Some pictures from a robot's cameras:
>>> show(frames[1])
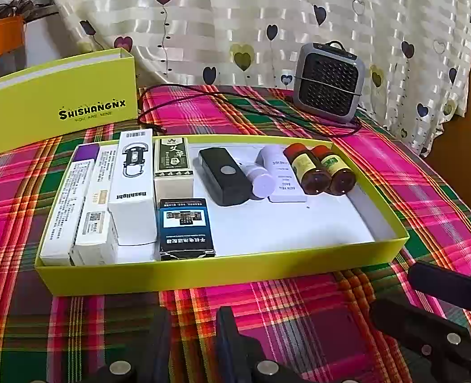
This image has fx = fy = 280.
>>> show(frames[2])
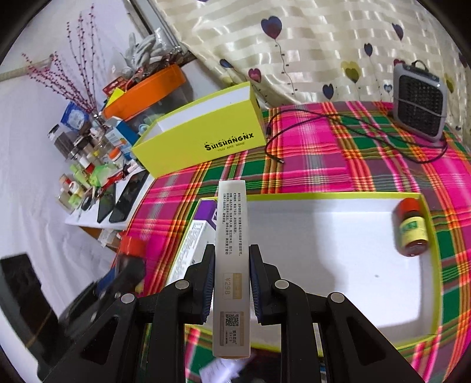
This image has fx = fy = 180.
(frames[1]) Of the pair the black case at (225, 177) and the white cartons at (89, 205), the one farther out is the black case.
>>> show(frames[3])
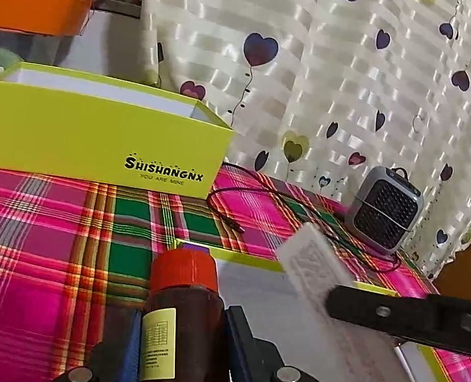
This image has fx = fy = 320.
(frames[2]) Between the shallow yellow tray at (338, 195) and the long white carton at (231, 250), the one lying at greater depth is the shallow yellow tray.
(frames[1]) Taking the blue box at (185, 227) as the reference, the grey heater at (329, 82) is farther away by 25 centimeters.
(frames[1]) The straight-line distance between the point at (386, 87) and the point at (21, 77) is 98 centimeters.
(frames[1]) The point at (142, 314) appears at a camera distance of 15 centimeters.
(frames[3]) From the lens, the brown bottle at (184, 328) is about 10 centimeters away.
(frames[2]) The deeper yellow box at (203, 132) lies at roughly 31 centimeters from the camera.
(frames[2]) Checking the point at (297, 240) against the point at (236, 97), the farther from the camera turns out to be the point at (236, 97).
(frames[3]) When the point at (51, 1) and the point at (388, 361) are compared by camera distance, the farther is the point at (51, 1).
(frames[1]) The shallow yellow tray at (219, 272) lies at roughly 17 centimeters from the camera.
